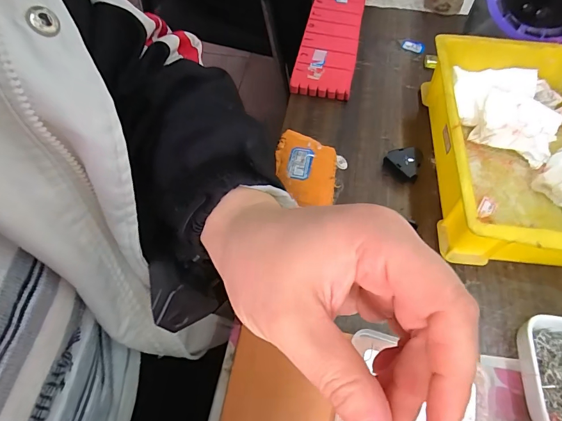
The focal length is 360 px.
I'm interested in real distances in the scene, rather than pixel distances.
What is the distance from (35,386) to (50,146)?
0.13 meters

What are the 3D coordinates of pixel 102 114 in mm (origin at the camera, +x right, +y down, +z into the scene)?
(-90, -51, 187)

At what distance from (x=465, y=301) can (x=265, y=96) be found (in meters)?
0.92

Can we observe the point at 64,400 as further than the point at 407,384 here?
Yes

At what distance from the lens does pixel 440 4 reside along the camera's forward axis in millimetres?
496

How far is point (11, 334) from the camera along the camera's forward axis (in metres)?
0.20

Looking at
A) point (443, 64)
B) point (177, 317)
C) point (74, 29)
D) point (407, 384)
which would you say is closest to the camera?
point (407, 384)

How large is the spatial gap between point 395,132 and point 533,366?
249mm

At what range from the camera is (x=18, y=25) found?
0.540ft

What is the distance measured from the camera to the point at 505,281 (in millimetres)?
311

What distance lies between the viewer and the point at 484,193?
34.4 centimetres

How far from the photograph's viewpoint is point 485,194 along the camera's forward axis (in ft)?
1.13

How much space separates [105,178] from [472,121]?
1.203ft

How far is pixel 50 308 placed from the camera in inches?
8.64

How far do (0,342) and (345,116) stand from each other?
0.35m

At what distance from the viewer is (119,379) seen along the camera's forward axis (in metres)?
0.31

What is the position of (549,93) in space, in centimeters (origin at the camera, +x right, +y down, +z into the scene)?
(31.3, -13.7, 37.6)

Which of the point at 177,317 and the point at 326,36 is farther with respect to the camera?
the point at 326,36

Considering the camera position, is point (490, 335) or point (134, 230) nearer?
point (134, 230)

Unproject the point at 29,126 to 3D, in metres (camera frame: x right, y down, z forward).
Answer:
(-0.117, -0.041, 0.177)

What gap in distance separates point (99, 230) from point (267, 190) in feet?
0.36

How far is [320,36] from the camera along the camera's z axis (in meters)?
0.46

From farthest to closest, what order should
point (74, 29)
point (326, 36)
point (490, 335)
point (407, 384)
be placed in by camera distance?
point (326, 36)
point (490, 335)
point (74, 29)
point (407, 384)
